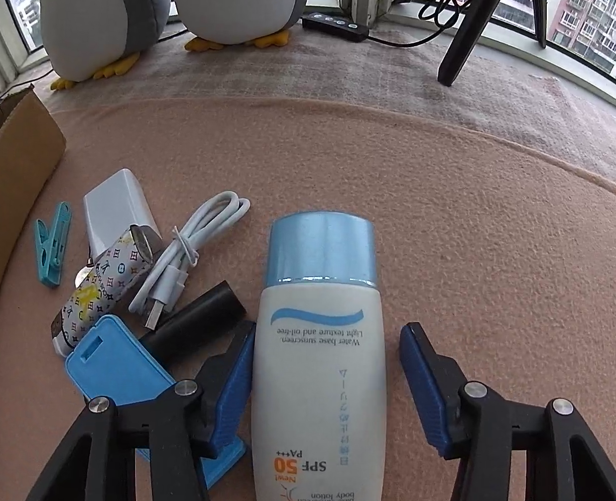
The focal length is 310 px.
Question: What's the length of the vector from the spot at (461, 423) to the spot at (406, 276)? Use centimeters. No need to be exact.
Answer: Straight line: 8 centimeters.

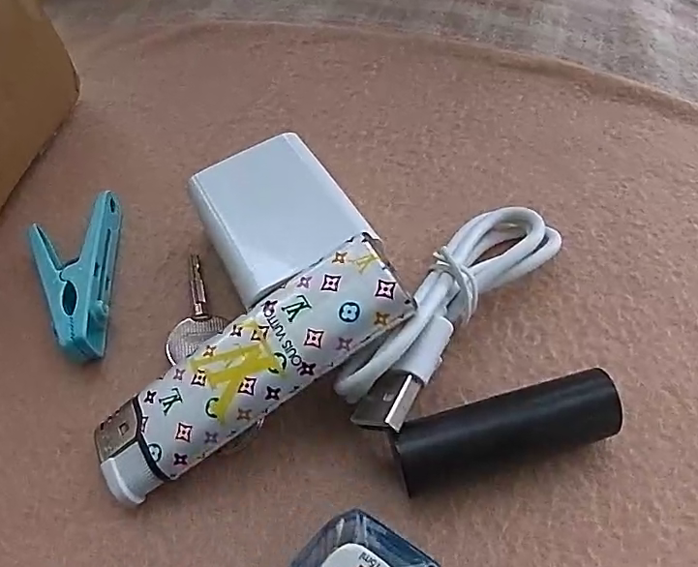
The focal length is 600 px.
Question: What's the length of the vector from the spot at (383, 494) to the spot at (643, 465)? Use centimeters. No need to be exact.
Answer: Straight line: 6 centimeters.

